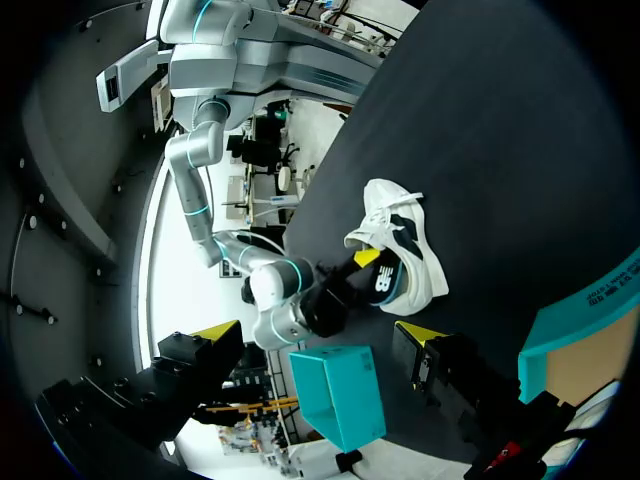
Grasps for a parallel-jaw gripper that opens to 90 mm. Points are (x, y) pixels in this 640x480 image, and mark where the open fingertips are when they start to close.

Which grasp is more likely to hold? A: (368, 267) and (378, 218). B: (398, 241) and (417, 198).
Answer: A

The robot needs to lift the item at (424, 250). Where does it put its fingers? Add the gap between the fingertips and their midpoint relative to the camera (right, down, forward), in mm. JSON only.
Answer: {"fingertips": [[358, 223], [365, 256]], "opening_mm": 63, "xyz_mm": [79, -10, 373]}

